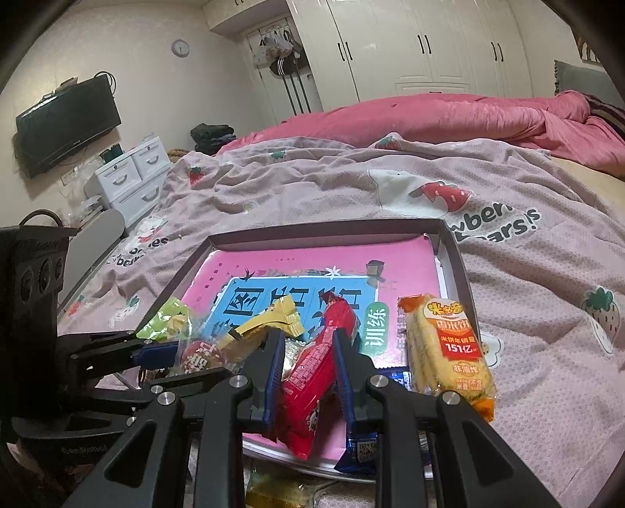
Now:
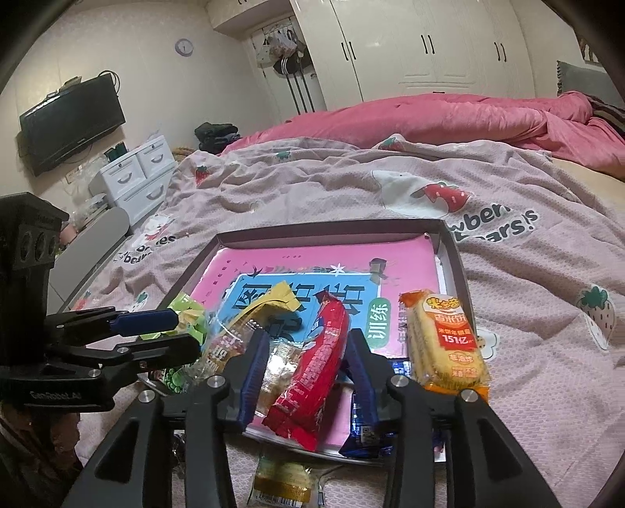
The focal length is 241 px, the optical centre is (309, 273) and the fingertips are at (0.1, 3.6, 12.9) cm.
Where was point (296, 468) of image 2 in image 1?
[289, 484]
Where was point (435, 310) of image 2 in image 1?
[436, 316]
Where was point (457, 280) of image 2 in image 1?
[459, 283]
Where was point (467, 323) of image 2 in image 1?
[471, 330]
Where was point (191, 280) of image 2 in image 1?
[182, 284]
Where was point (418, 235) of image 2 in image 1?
[417, 236]
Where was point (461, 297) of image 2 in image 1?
[464, 301]
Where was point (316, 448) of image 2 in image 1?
[311, 461]
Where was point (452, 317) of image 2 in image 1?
[455, 323]
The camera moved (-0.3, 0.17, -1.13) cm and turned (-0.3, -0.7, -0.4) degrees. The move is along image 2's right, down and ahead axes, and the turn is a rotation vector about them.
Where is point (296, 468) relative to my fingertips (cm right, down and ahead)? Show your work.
Same point in image 1: (289, 484)
Lens distortion: too large to triangulate
Depth ≈ 10.6 cm
Right of the camera ≈ -0.8 cm
Down from the camera ≈ 11.4 cm
Offset = (right, down, depth) - fingertips = (-0.8, 11.4, 10.6) - (0.1, 3.6, 12.9) = (-0.9, 7.8, -2.3) cm
Between the fingers? no
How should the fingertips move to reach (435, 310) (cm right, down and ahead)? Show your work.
Same point in image 1: (436, 316)
Lens distortion: too large to triangulate
Depth ≈ 14.3 cm
Right of the camera ≈ 8.4 cm
Down from the camera ≈ 2.5 cm
Offset = (right, down, depth) - fingertips = (8.4, 2.5, 14.3) - (0.1, 3.6, 12.9) = (8.3, -1.1, 1.4) cm
Between the fingers? no
